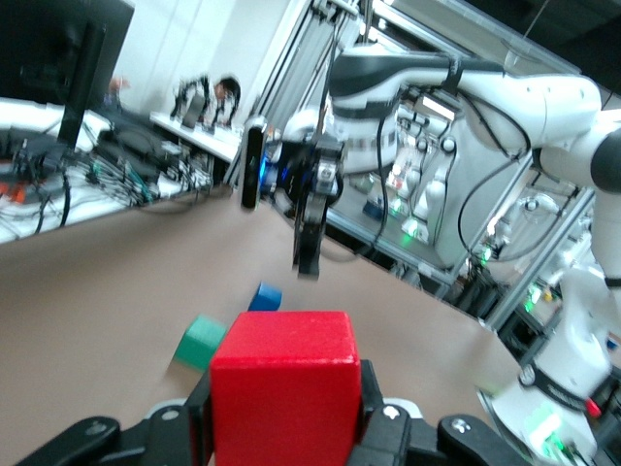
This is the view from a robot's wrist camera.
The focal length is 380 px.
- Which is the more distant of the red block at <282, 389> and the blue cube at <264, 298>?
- The blue cube
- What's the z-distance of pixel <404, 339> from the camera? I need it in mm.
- 979 mm
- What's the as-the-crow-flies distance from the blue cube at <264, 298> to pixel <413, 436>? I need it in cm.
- 61.3 cm
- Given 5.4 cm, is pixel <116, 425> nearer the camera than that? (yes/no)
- No
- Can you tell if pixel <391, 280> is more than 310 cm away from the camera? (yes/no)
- No
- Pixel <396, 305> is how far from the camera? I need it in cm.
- 119.4 cm
